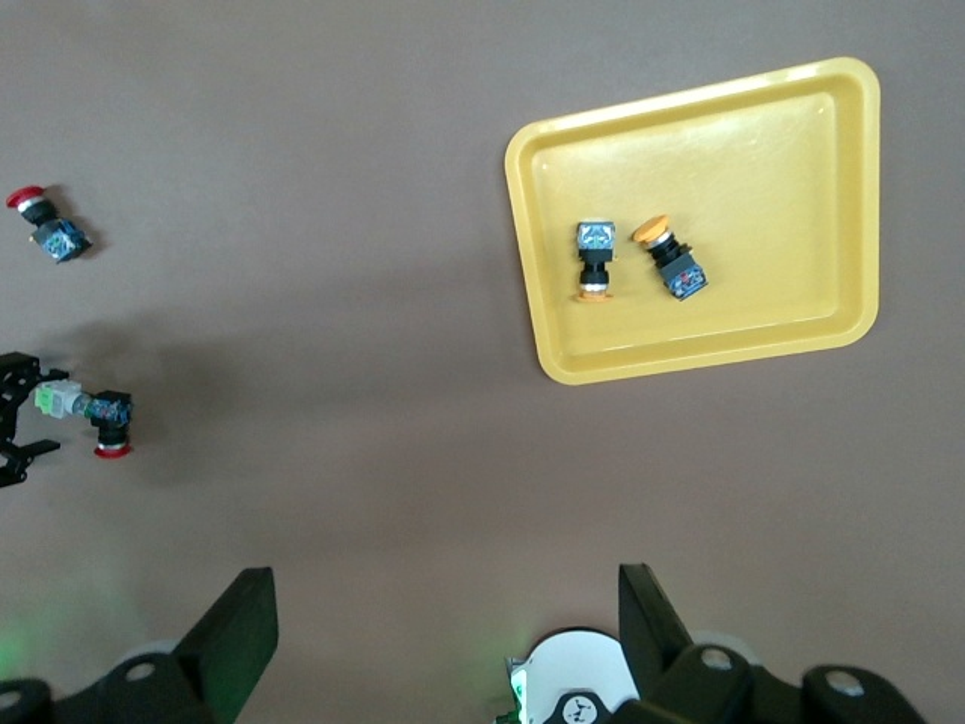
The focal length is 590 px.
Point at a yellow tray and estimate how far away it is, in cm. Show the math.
Position in the image: (759, 165)
Opposite edges: (522, 257), (878, 195)
Apparent size = sqrt((878 - 522)**2 + (257 - 195)**2) = 361 px
Physical size ~ 33.6 cm
Depth = focal length * physical size / apparent size = 590 * 33.6 / 361 = 54.9 cm
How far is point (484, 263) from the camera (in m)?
0.616
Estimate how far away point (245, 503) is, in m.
0.747
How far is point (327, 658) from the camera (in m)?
0.816
